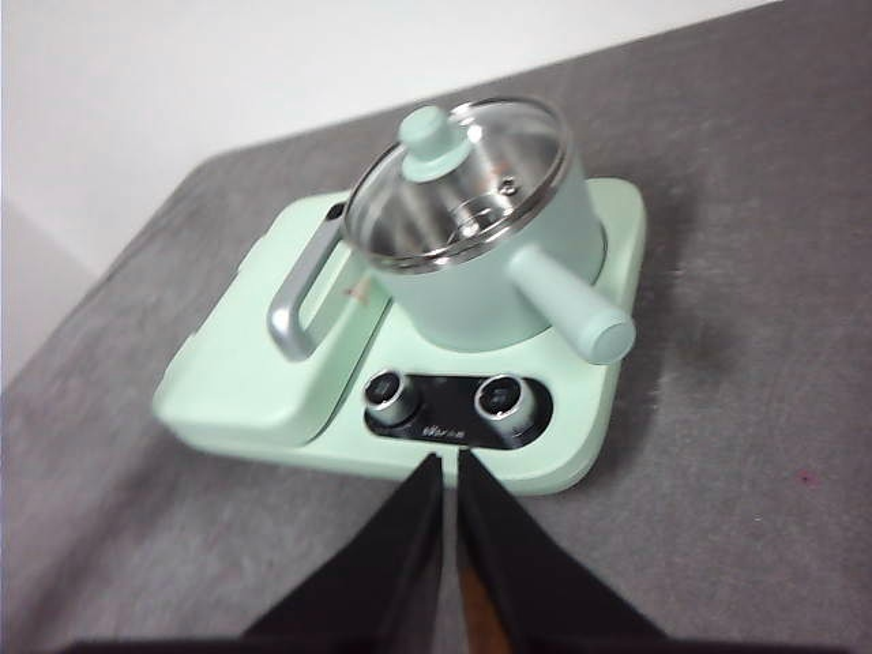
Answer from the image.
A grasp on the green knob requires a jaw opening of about 1.5 in.
